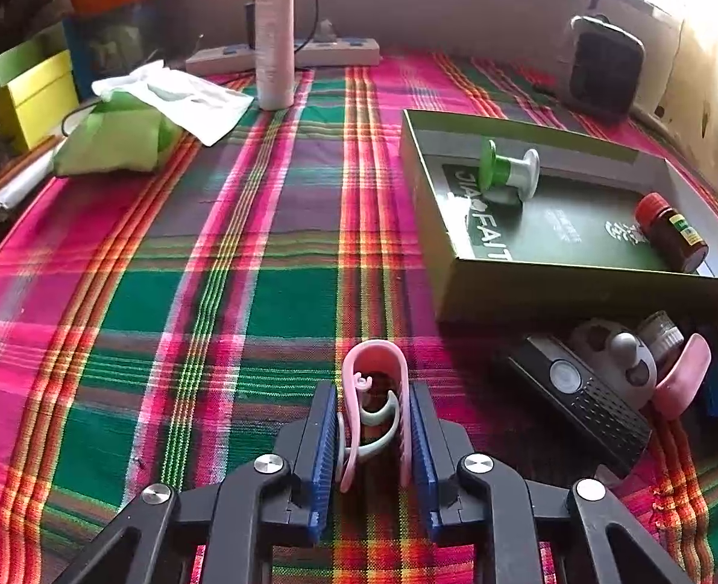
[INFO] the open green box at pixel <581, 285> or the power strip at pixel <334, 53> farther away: the power strip
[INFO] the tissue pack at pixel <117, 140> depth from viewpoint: 20.2 cm
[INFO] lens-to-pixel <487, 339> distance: 14.7 cm
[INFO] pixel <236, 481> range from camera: 7.0 cm
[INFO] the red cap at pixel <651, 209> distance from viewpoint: 18.6 cm
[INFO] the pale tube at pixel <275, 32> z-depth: 24.4 cm
